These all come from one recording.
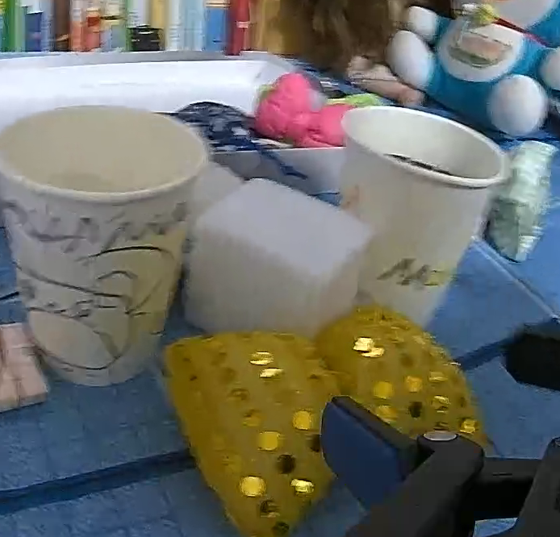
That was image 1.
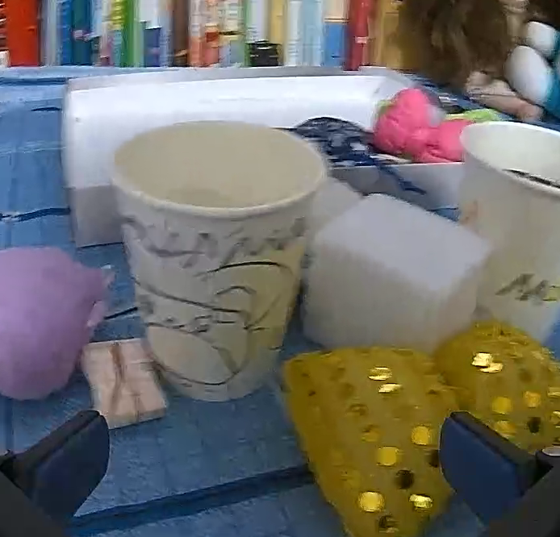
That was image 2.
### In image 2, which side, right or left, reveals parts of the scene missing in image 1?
left

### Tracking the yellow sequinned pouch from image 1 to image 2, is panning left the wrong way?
yes

